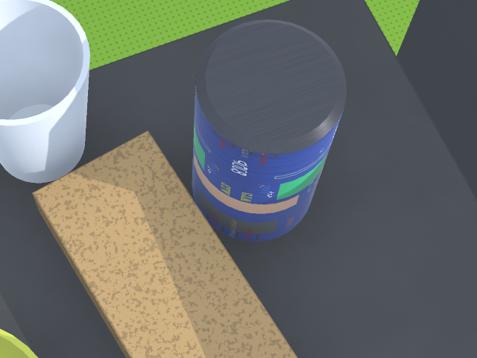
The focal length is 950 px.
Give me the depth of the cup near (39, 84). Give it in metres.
0.515
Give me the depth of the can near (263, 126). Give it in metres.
0.403
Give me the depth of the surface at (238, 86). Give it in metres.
0.409
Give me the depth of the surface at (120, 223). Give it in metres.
0.480
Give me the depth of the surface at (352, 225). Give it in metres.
0.518
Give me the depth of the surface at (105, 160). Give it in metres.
0.493
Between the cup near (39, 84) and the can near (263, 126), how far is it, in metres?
0.165
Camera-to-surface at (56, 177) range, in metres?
0.515
